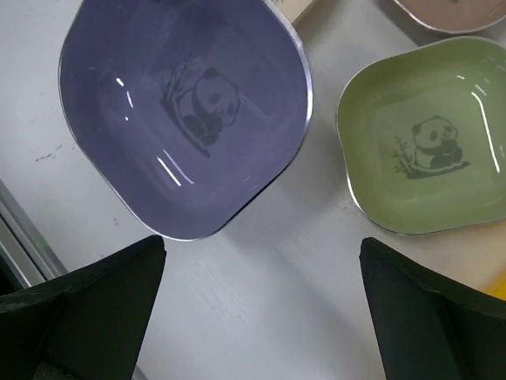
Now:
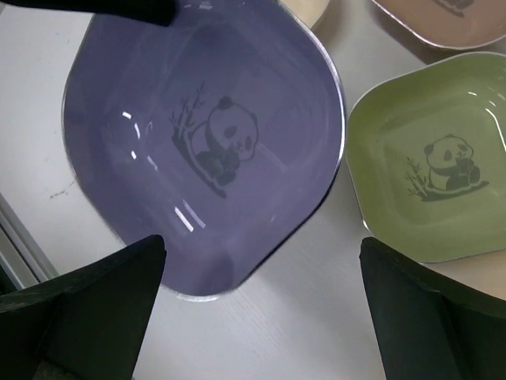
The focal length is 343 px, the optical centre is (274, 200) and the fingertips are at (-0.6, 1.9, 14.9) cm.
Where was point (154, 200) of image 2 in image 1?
[145, 158]
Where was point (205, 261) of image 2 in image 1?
[190, 210]
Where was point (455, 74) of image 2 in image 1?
[445, 57]
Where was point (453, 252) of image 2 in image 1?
[434, 225]
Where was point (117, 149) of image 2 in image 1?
[111, 111]
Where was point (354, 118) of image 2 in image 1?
[347, 94]
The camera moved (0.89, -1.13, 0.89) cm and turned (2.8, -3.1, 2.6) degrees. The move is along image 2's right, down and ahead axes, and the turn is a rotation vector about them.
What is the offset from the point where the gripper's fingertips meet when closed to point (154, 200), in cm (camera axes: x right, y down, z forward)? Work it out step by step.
Same point in image 1: (145, 158)
Lens distortion: small
Without the rotation = (145, 158) rotated by (-2.8, 3.1, -2.6) degrees = (165, 181)
Disparity in y = 181 − 200 = -19 px
Pixels from centre = 181 − 200 = -19 px
Depth = (focal length × move down − pixels from centre × move ahead) ÷ disparity = (343 × (-1.13) − (-19) × 0.89) ÷ (-19) = (-387.59 − (-16.91)) ÷ (-19) = -370.68 ÷ (-19) = 19.5 cm
Right of the camera = (x − centre x) × depth ÷ focal length = (154 − 274) × 19.5 ÷ 343 = -6.8 cm
Down from the camera = (y − centre y) × depth ÷ focal length = (200 − 200) × 19.5 ÷ 343 = 0.0 cm
From the fingertips = (right, down, depth) − fingertips = (-6.8, 0.0, 19.5) − (-0.6, 1.9, 14.9) = (-6.2, -1.9, 4.6) cm
Between the fingers? no
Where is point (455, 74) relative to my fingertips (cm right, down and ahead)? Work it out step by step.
Same point in image 1: (445, 57)
Lens distortion: small
Without the rotation = (445, 57) rotated by (-2.8, 3.1, -2.6) degrees = (459, 65)
Disparity in y = 65 − 74 = -9 px, too small to triangulate
Depth ≈ 26.0 cm
Right of the camera ≈ 14.0 cm
Down from the camera ≈ -9.7 cm
From the fingertips = (right, down, depth) − fingertips = (14.0, -9.7, 26.0) − (-0.6, 1.9, 14.9) = (14.6, -11.6, 11.1) cm
Between the fingers? no
